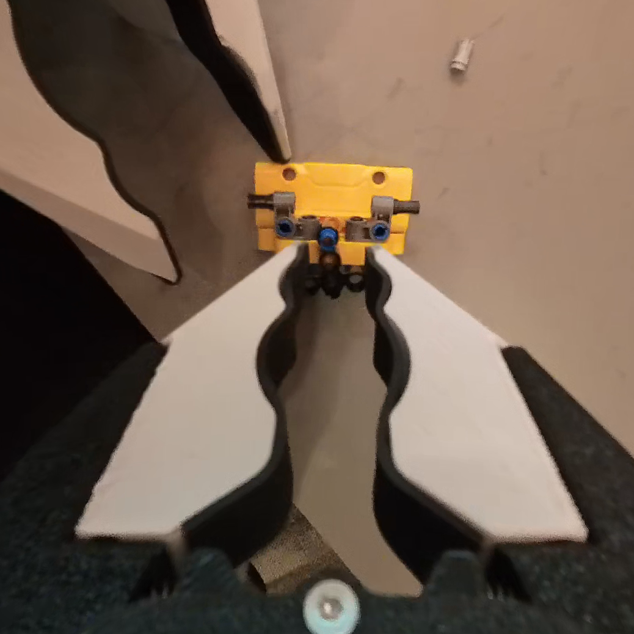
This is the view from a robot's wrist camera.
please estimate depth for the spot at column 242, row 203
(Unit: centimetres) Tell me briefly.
The range from the camera to the spot at column 242, row 203 is 18.6 centimetres.
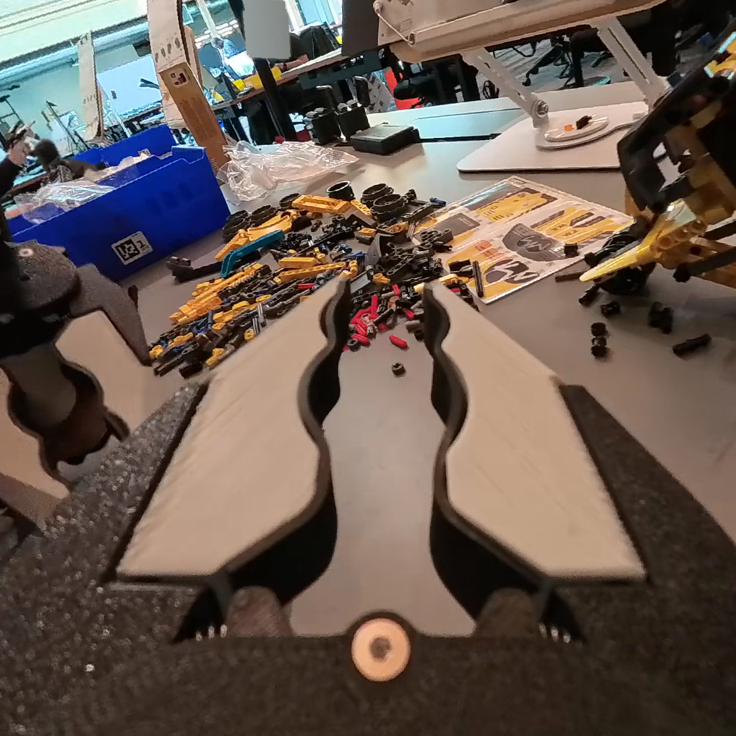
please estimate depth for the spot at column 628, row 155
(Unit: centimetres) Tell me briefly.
The range from the camera to the spot at column 628, row 155 is 17.6 centimetres.
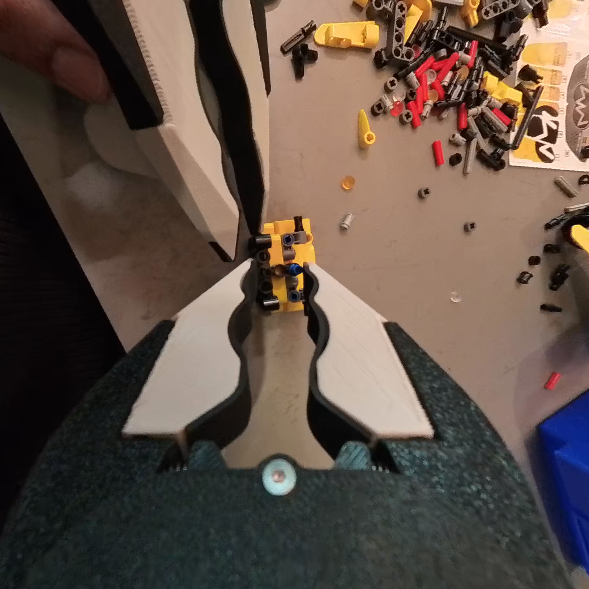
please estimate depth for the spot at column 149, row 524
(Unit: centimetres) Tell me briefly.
The range from the camera to the spot at column 149, row 524 is 4.6 centimetres.
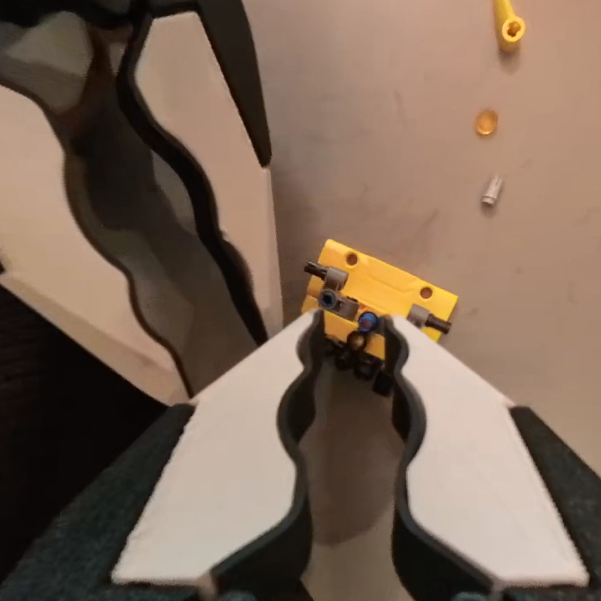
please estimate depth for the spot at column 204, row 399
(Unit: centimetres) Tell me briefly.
The range from the camera to the spot at column 204, row 399 is 9.8 centimetres.
